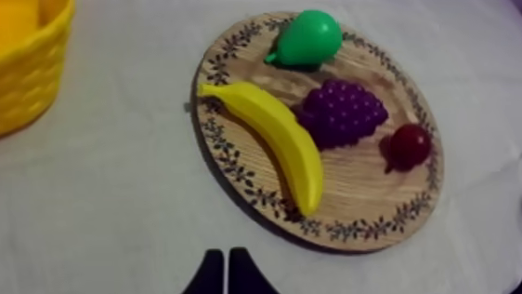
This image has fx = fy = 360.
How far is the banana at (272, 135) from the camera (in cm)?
34.5
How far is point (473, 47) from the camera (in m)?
0.569
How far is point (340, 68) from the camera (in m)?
0.437
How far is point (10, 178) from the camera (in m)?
0.300
